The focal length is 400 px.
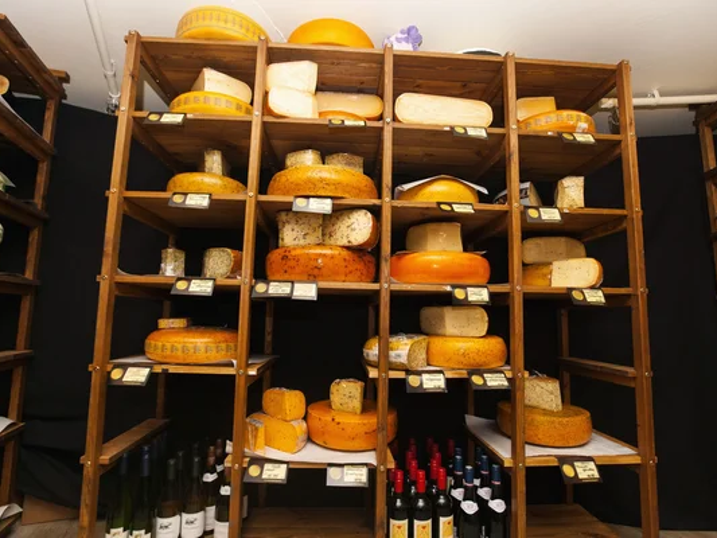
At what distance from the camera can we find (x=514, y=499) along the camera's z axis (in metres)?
1.59

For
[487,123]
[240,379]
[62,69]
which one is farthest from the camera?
[62,69]

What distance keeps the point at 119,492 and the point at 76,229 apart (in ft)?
4.55

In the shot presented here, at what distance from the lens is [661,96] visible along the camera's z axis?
2.34m

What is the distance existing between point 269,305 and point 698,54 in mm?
2555

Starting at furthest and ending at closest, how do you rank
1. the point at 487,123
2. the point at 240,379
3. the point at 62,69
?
the point at 62,69
the point at 487,123
the point at 240,379

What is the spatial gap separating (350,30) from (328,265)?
1.05 metres

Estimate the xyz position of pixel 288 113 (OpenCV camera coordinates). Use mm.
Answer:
(-302, -670, 1748)

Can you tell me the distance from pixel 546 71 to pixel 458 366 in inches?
54.8

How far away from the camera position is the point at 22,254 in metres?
2.19

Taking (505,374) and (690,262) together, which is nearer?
(505,374)

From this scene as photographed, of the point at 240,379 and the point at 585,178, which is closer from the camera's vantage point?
the point at 240,379

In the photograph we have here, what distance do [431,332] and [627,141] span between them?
1.21m

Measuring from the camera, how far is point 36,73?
2.05 m

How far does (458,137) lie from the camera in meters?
1.78

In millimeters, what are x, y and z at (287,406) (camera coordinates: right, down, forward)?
(-296, 573, 1682)

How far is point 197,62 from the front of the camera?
1816mm

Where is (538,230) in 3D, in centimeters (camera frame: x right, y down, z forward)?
(96, -20, 216)

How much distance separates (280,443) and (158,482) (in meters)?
0.73

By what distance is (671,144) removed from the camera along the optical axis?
96.0 inches

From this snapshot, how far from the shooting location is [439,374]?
1.61 metres

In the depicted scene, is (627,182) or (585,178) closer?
(627,182)

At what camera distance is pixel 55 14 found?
1.85 meters
